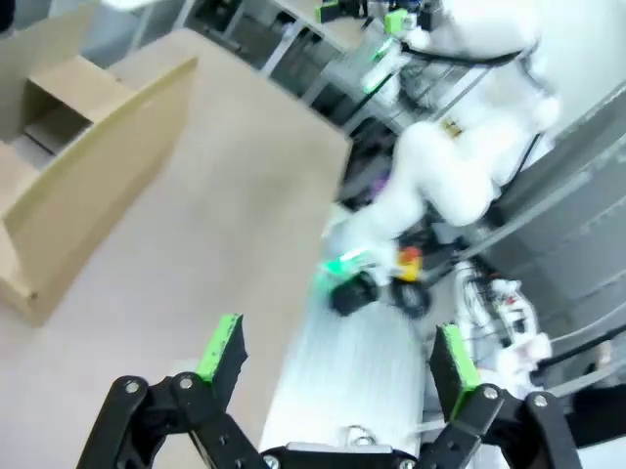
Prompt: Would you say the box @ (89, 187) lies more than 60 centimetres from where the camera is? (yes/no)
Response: No

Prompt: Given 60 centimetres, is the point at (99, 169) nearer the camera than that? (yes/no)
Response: Yes

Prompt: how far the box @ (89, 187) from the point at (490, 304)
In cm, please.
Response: 116.2

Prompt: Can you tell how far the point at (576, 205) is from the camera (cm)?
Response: 228.3

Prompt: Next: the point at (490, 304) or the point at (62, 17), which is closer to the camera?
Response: point at (62, 17)

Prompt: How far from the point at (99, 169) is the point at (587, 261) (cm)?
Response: 294.0

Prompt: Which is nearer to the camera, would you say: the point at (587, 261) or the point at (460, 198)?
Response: point at (460, 198)

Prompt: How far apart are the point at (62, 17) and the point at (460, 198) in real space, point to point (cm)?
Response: 78.2

